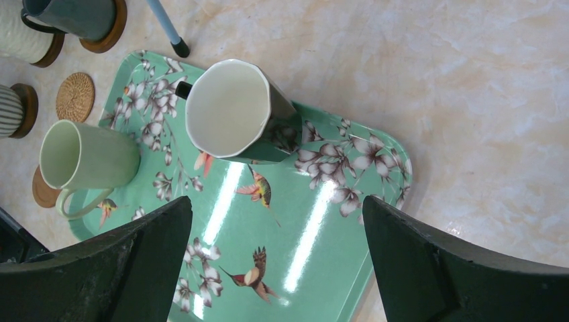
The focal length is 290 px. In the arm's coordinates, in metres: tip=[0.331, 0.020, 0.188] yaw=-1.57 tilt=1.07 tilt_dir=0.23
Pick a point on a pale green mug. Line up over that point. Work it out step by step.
Pale green mug: pixel (89, 157)
Going straight down, the gripper lands at: (341, 205)
Error right in the picture ≈ -0.293 m
Error up in the picture ≈ 0.057 m
Picture right, in the arm's axes = (cos(yaw), sin(yaw)) = (cos(-1.57), sin(-1.57)) = (0.001, -1.000)
Picture up, in the arm's axes = (-sin(yaw), cos(yaw)) = (1.000, 0.001)
Move = error right × picture right + error up × picture up = -0.293 × (0.001, -1.000) + 0.057 × (1.000, 0.001) = (0.057, 0.293) m
Target = tip + move = (0.331, 0.020) + (0.057, 0.293) = (0.388, 0.313) m
Distance to move = √(0.057² + 0.293²) = 0.298 m
Lined up before moving (within 0.02 m)? 0.298 ≥ 0.02, so no
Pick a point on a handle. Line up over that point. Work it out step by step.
Handle: pixel (68, 191)
Going straight down, the gripper lands at: (341, 205)
Error right in the picture ≈ -0.332 m
Error up in the picture ≈ 0.015 m
Picture right, in the arm's axes = (cos(yaw), sin(yaw)) = (cos(-1.57), sin(-1.57)) = (0.001, -1.000)
Picture up, in the arm's axes = (-sin(yaw), cos(yaw)) = (1.000, 0.001)
Move = error right × picture right + error up × picture up = -0.332 × (0.001, -1.000) + 0.015 × (1.000, 0.001) = (0.015, 0.332) m
Target = tip + move = (0.331, 0.020) + (0.015, 0.332) = (0.346, 0.352) m
Distance to move = √(0.015² + 0.332²) = 0.332 m
Lined up before moving (within 0.02 m)? 0.332 ≥ 0.02, so no
